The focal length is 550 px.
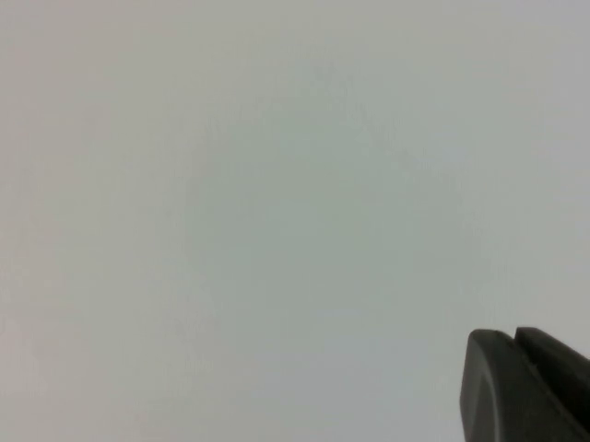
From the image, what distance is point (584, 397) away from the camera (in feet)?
0.280

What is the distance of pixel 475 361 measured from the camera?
0.348ft

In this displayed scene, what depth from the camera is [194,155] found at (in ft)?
1.284

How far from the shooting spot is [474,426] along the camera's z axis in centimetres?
10.5

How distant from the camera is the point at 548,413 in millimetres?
79

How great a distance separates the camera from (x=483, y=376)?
9.8 cm

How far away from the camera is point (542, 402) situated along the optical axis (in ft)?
0.268

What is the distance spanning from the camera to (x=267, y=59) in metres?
0.385
